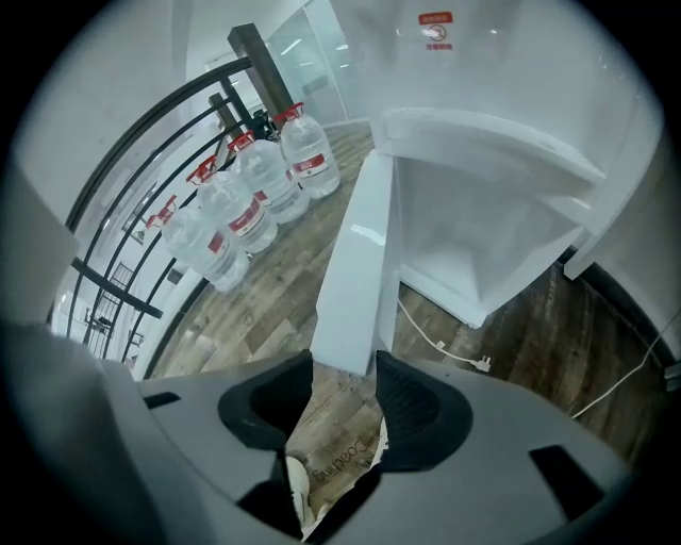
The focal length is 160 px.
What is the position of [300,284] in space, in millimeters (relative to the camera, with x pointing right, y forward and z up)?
(-170, 634, -36)

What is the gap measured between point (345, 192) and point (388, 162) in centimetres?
80.2

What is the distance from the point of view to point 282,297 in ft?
2.064

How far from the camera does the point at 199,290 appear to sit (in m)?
0.848

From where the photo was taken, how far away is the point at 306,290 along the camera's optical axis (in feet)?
2.001

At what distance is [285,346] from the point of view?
51.6cm

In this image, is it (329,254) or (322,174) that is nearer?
(329,254)

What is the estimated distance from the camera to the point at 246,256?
82.6 centimetres

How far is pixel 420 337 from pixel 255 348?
581 millimetres

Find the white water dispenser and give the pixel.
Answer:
[532, 76]

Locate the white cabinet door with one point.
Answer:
(356, 267)

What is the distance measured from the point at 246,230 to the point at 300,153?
484 millimetres

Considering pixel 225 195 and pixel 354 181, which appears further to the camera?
pixel 354 181

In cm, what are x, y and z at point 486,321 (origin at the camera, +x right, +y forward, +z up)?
(41.3, 35.6, -13.2)

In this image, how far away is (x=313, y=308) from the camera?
561 millimetres

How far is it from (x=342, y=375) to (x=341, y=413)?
11.1 cm

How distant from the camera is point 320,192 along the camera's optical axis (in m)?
0.887

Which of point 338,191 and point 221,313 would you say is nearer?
point 221,313

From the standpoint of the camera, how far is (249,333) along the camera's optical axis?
0.587m
